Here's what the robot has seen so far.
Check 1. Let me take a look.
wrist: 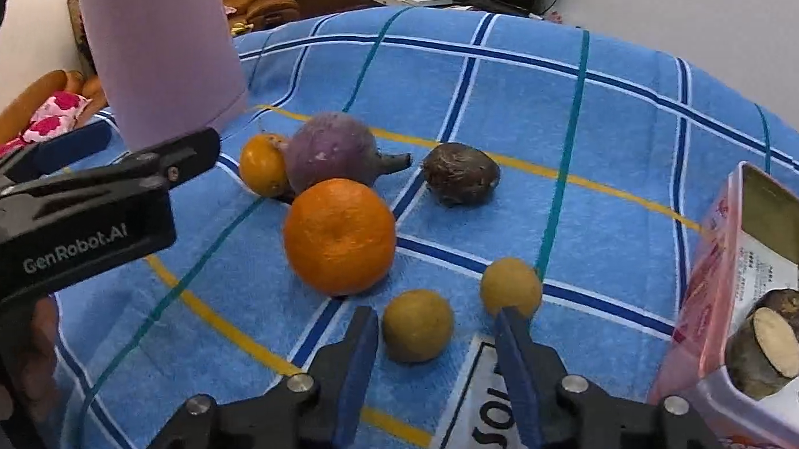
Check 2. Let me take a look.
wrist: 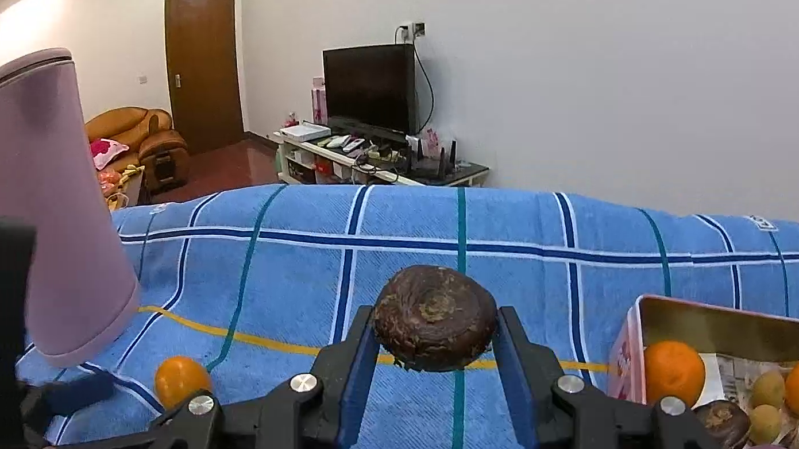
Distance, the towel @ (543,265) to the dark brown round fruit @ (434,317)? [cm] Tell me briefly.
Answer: Roughly 14.8 centimeters in a straight line.
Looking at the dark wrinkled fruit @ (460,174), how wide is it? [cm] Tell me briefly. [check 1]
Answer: 3.9 centimeters or so.
